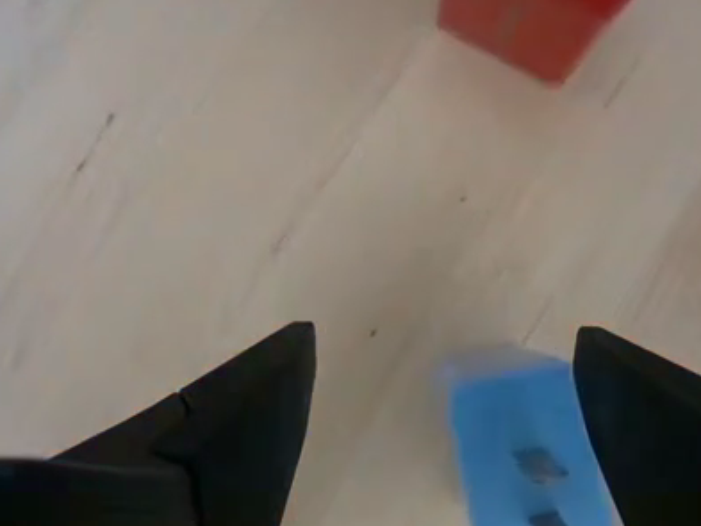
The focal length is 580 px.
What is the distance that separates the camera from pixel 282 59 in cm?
17.8

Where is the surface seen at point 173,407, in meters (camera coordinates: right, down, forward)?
(-0.022, 0.018, 0.073)

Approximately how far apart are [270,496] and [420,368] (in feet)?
0.296

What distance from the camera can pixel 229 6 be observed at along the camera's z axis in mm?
180

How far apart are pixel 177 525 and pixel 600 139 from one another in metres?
0.158

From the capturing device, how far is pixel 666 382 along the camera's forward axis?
78 millimetres

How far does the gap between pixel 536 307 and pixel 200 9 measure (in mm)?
137

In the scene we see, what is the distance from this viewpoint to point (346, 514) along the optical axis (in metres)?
0.168

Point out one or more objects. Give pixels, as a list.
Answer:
- blue block [518, 459]

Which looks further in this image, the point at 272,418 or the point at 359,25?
the point at 359,25

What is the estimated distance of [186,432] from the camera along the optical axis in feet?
0.218

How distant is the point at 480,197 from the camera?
17.1 centimetres

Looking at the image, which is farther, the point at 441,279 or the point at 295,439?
the point at 441,279

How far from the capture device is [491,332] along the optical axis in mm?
168

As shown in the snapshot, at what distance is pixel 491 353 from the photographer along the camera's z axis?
0.167 meters

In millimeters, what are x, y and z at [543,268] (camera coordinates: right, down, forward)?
(57, 2, 168)

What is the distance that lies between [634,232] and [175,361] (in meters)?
0.141

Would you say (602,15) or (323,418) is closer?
(602,15)
